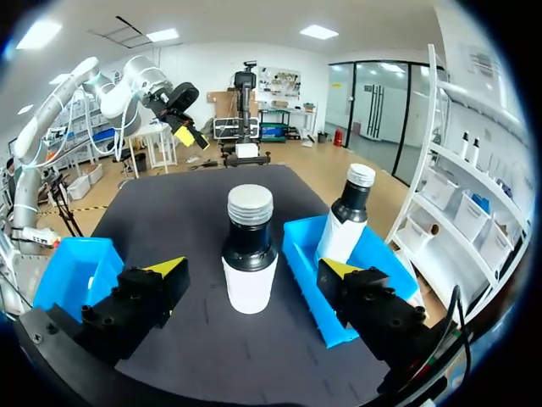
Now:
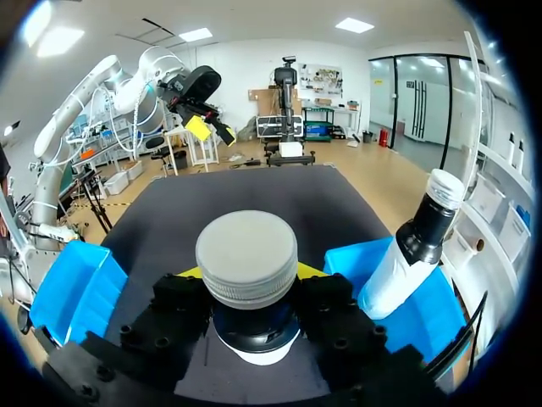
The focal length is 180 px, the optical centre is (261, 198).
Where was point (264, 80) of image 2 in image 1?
[224, 83]
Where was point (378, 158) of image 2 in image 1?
[333, 157]
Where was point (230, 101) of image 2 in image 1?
hidden
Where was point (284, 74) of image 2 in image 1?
[244, 78]
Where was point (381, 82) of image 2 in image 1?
[339, 86]
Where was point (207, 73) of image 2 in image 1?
[188, 89]
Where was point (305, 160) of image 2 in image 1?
[260, 161]
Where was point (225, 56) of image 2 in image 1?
[188, 58]
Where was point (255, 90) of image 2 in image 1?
[213, 92]
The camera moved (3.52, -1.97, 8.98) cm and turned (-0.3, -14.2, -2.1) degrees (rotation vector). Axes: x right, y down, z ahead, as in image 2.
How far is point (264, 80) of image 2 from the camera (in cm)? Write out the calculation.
In image 1: (224, 83)
Lens distortion: too large to triangulate
Depth by eye ≈ 338.1 cm
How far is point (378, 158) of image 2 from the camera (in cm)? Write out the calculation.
In image 1: (333, 157)
Lens distortion: too large to triangulate
Depth by eye ≈ 272.3 cm
